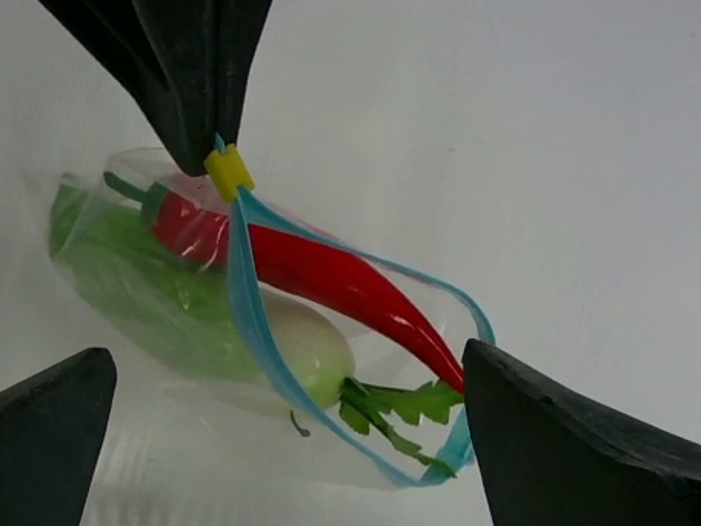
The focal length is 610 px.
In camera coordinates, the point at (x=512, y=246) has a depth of 460 millimeters.
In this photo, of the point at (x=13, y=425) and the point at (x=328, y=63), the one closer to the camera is the point at (x=13, y=425).
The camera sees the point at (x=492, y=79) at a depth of 466 millimeters.
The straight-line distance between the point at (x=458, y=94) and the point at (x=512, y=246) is 118 millimeters.
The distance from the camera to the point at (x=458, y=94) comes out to 451 millimeters.
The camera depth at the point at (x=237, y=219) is 174 millimeters.
